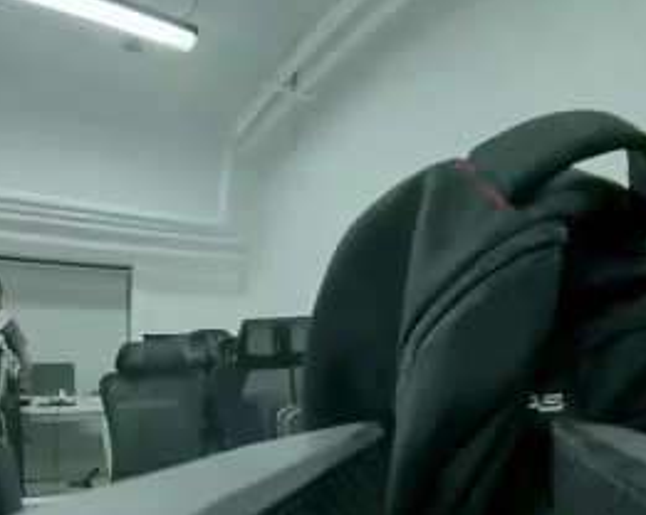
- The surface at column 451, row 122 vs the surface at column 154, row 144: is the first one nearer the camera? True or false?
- true
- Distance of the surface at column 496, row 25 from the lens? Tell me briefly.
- Maybe 144cm.
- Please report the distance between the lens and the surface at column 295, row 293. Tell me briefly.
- I'd say 272cm.
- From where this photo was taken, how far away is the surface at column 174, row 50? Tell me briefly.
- Roughly 272cm from the viewpoint.
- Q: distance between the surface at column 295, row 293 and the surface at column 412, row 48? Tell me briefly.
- Approximately 177cm.
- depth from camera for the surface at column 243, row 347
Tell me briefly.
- Depth: 134cm.
